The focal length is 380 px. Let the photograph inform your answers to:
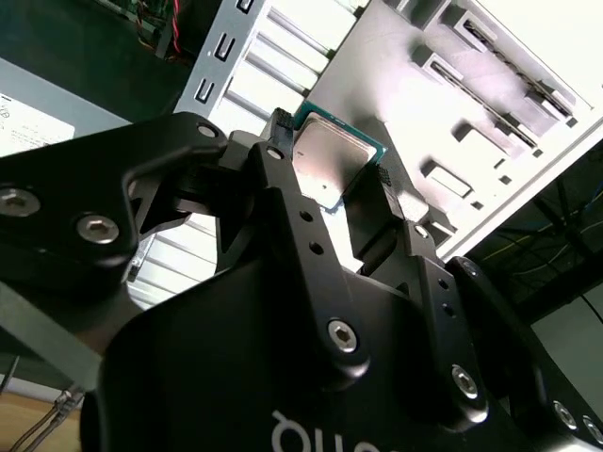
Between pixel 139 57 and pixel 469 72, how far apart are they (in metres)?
0.284

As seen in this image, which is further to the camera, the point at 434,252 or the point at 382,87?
the point at 382,87

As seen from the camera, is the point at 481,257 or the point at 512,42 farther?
the point at 481,257

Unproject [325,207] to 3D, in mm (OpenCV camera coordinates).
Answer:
(11, -7, 165)

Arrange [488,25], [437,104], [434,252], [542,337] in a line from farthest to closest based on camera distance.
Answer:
[542,337], [437,104], [488,25], [434,252]

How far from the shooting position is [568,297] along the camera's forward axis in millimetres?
1243

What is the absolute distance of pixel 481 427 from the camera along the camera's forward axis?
7.7cm

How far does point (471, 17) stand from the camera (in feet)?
0.929

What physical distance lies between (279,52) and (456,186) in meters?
0.224

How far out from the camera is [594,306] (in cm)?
121.7

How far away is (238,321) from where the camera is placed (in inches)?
2.72

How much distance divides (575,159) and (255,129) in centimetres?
33.7

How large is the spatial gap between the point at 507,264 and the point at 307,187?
169.2cm

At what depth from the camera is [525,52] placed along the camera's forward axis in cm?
32.0

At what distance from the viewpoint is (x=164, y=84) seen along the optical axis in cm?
31.8

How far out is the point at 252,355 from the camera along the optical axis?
65mm

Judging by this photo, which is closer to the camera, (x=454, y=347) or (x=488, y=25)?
(x=454, y=347)

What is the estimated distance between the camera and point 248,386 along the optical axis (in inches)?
2.37

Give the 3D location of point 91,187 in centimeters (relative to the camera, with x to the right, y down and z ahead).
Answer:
(-4.0, -0.7, 7.2)

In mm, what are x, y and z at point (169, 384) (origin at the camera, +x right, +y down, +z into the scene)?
(-19, 24, 55)

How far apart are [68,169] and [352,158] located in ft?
0.343

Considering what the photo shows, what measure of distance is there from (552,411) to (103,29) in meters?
0.356

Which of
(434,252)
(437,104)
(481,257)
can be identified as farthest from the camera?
(481,257)
